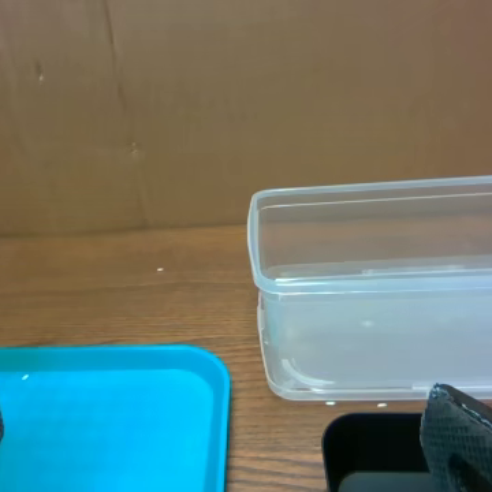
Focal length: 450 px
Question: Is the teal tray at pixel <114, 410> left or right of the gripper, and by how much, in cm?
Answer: 7.5 cm left

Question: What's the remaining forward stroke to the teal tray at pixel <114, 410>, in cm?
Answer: 18.5 cm

